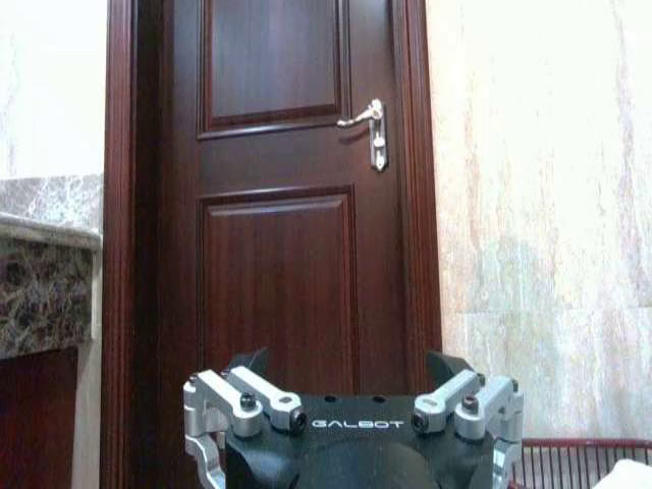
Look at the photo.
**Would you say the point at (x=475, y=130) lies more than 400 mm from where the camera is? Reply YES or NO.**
YES

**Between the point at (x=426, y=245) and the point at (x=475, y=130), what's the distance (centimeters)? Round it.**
23 cm

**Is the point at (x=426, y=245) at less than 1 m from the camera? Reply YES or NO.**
YES

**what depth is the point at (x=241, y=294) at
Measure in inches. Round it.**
35 in

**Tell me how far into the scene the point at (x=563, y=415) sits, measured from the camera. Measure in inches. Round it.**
27 in

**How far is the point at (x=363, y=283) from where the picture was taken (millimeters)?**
858 mm

